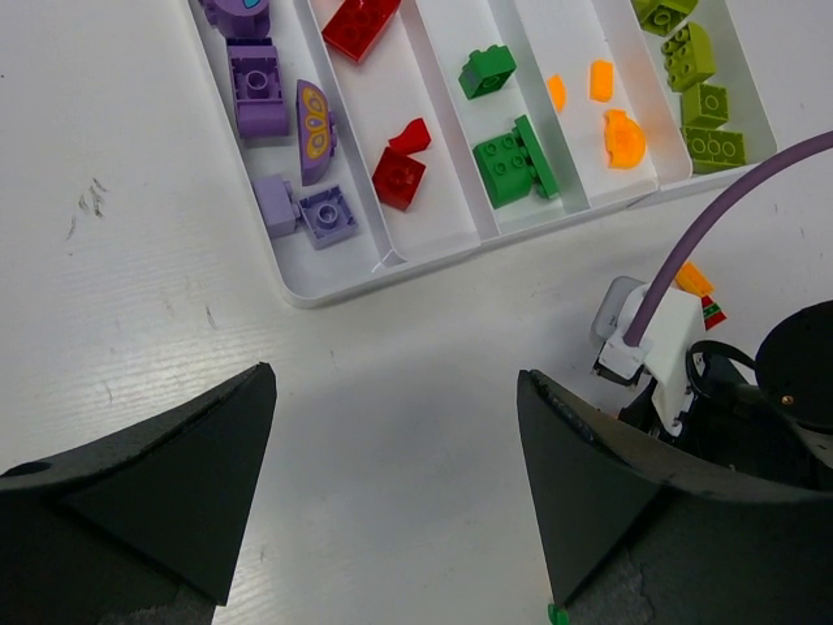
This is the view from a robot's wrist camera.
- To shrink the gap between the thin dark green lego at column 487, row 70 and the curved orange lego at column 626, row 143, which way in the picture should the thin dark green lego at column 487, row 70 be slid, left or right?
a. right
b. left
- a
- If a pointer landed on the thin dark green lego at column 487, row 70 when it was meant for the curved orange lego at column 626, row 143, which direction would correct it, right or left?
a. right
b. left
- a
